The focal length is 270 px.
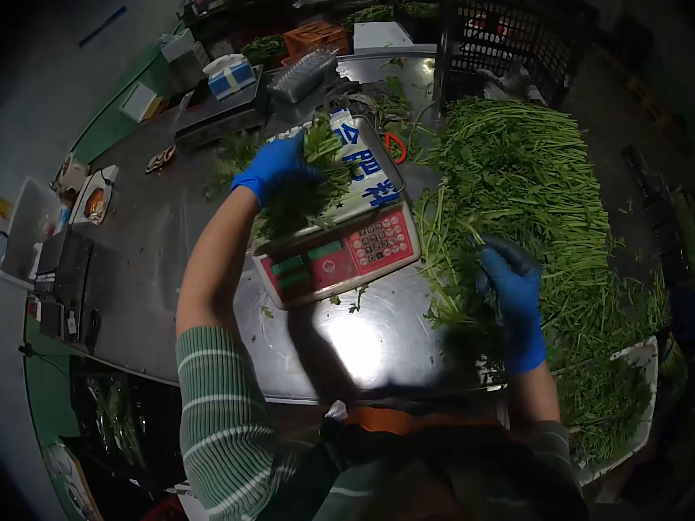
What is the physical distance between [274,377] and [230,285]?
30.6 centimetres

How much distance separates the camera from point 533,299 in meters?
0.225

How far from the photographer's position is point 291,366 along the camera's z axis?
499 millimetres

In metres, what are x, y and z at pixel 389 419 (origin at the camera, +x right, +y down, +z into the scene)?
(0.042, 0.165, 0.239)

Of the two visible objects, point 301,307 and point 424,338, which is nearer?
point 424,338

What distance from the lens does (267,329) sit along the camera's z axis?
53.3cm

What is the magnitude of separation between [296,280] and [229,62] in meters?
0.702

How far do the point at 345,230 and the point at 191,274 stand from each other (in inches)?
12.07

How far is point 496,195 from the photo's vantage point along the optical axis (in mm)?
407

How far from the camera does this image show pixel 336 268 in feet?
1.699

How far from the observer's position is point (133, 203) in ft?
2.416

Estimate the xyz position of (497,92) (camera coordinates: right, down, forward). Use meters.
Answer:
(0.455, -0.527, 0.607)

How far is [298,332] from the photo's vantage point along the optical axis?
0.537 metres

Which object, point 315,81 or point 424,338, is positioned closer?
point 424,338

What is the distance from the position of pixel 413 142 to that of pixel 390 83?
0.287 metres

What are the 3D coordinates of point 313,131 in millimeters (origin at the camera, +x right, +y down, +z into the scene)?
(-55, -201, 381)

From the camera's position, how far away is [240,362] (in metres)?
0.217

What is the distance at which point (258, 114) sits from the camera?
0.721m

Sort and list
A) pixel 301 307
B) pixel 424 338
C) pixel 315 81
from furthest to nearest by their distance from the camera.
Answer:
pixel 315 81 > pixel 301 307 > pixel 424 338

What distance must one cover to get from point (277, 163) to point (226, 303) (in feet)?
0.632

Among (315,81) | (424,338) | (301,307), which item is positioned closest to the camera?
(424,338)

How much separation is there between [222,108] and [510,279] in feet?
2.956
